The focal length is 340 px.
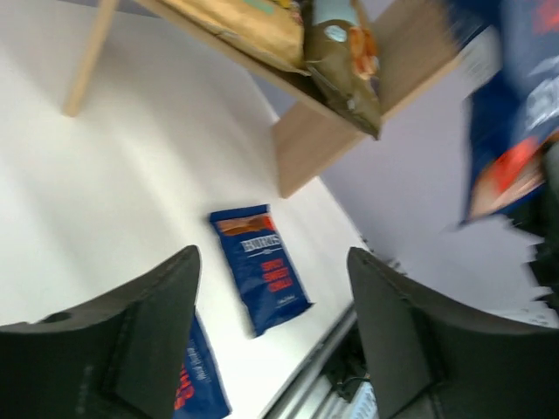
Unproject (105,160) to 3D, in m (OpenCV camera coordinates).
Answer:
(-0.243, -0.073, 0.467)

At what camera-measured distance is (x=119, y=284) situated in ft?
1.313

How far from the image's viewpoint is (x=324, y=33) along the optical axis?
0.422m

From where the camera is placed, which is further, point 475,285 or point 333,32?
point 475,285

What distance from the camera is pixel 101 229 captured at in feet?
1.372

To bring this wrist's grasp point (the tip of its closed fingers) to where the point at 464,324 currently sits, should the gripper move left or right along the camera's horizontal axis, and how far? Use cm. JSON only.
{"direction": "right", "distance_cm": 3.9}

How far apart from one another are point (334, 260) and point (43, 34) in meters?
0.616

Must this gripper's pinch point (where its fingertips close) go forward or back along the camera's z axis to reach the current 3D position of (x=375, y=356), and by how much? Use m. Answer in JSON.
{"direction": "back", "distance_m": 0.039}

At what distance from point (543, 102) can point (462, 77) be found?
22.94 inches

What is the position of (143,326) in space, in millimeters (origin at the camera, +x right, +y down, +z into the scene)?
(-34, 29, 85)

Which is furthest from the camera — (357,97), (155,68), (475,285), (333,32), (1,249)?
(475,285)

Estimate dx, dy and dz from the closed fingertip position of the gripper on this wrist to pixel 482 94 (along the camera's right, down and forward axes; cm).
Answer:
(9.9, -7.6, 1.3)

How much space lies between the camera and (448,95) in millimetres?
672

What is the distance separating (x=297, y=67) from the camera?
16.57 inches

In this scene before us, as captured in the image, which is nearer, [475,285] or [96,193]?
[96,193]

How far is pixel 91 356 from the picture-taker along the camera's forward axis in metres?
0.061

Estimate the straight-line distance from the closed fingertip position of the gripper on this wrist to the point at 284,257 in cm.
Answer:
42.1

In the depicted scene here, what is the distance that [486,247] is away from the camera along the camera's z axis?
2.381ft

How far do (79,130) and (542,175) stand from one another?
1.687 feet

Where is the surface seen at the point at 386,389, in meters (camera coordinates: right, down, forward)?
(0.031, 0.052, 0.098)

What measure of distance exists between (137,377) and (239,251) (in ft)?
1.410

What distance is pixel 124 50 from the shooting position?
0.597m

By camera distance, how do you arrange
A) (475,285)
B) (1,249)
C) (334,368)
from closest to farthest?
(1,249) → (334,368) → (475,285)

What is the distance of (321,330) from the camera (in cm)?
57.5

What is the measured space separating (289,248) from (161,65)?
42.3cm

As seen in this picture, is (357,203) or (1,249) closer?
(1,249)

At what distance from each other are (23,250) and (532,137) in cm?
44.3
